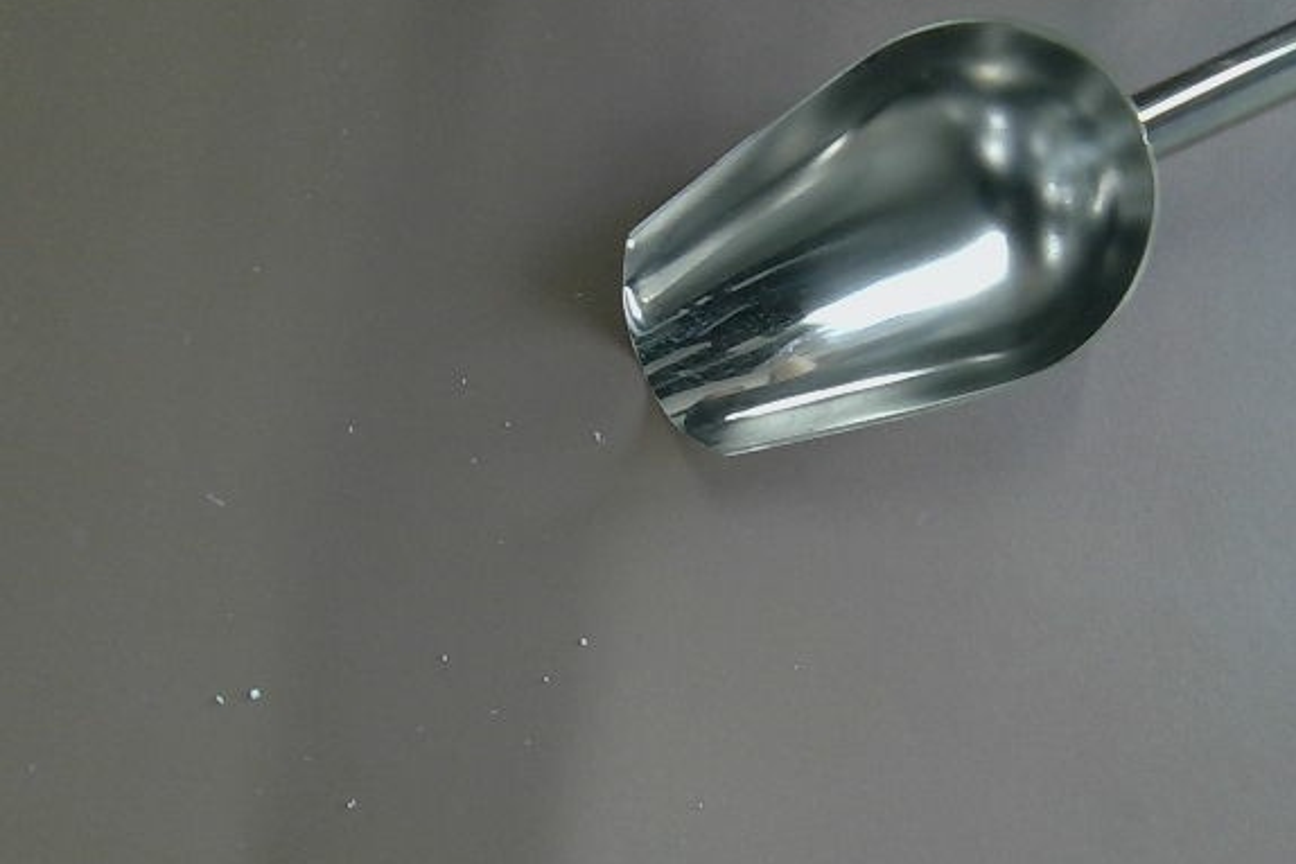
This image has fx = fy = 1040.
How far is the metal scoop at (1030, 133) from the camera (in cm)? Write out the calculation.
Real size ≈ 8.5 cm
Endpoints: (995, 23), (1094, 333)
Size in pixels = sqrt((1094 - 995)^2 + (333 - 23)^2) = 325 px
Distance = focal length * real size / size in pixels = 1040 * 8.5 / 325 = 27.2 cm
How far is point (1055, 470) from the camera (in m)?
0.318
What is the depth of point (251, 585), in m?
0.322
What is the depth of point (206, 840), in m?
0.324
